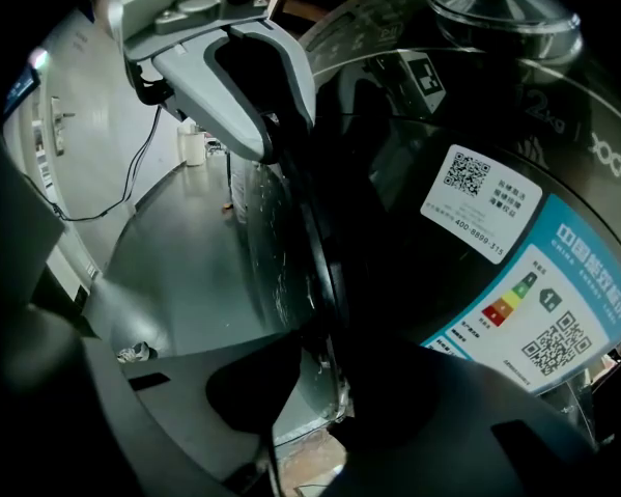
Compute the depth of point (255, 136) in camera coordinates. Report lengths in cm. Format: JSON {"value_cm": 7.8}
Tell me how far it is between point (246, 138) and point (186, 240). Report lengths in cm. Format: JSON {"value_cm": 122.7}
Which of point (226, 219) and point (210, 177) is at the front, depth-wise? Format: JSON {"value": "point (226, 219)"}
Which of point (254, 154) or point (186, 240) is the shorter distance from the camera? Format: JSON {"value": "point (254, 154)"}
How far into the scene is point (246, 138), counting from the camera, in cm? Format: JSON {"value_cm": 7.7}
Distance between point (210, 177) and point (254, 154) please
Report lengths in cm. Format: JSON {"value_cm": 287.3}
